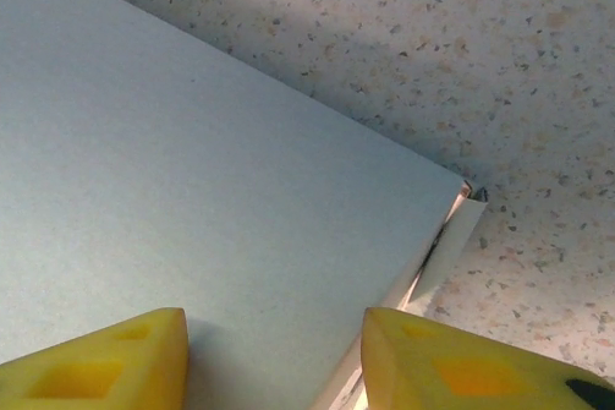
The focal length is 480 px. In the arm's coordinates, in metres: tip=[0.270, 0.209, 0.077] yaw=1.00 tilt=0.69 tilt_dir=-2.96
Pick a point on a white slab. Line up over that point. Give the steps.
White slab: at (84, 169)
Where the gripper would land: (282, 328)
Error right in the picture ≈ -0.056 m
Error up in the picture ≈ 0.032 m
Picture right, in the arm's axes = (cos(yaw), sin(yaw)) = (cos(1.00), sin(1.00)) = (0.540, 0.841)
Picture up, in the arm's axes = (-sin(yaw), cos(yaw)) = (-0.841, 0.540)
Move = error right · picture right + error up · picture up = -0.056 · (0.540, 0.841) + 0.032 · (-0.841, 0.540) = (-0.057, -0.030) m
Target = tip + move = (0.270, 0.209) + (-0.057, -0.030) = (0.213, 0.179) m
Distance to move = √((-0.057)² + (-0.030)²) = 0.064 m
Lined up already (within 0.02 m)? 0.064 ≥ 0.02, so no
